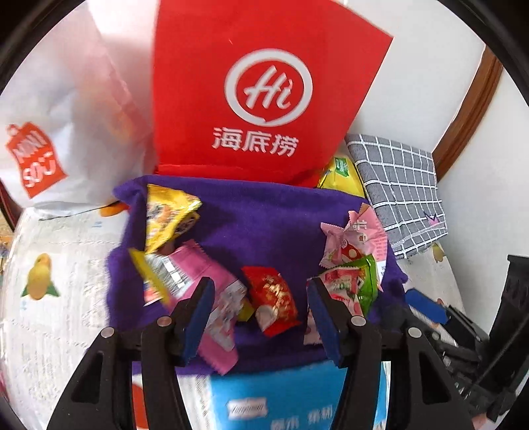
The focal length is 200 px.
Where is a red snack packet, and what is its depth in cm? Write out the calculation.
Pixel: (273, 298)
Opposite edges: (252, 303), (290, 292)
Size in the image = √((290 − 252)² + (303 − 292)²) = 40 px
Physical size ≈ 3.6 cm
Depth = focal length × physical size ÷ size in the image = 200 × 3.6 ÷ 40 = 18.0 cm
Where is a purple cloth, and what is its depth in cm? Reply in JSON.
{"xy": [265, 212], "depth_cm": 26.5}
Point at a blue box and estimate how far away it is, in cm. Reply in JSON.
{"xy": [297, 393], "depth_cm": 10.7}
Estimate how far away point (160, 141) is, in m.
0.187
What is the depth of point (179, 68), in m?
0.124
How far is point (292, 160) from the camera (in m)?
0.240
